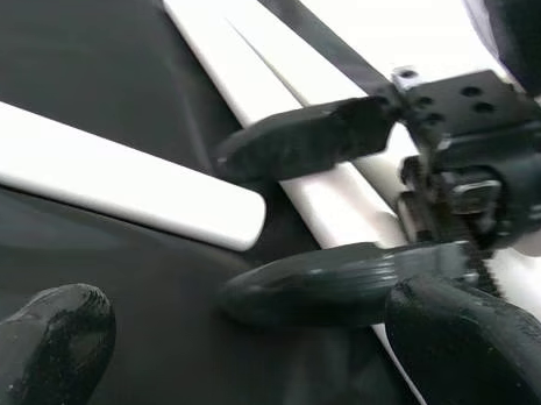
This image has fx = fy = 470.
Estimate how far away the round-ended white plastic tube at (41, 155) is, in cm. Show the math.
Real size: about 2.4 cm
Edge pixels: (29, 192), (54, 121)
Size in the image = sqrt((54 - 29)^2 + (192 - 121)^2) = 75 px
Distance = focal length * real size / size in the image = 470 * 2.4 / 75 = 15.0 cm
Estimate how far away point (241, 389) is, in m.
0.151
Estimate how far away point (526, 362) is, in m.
0.062
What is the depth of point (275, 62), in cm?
24.8
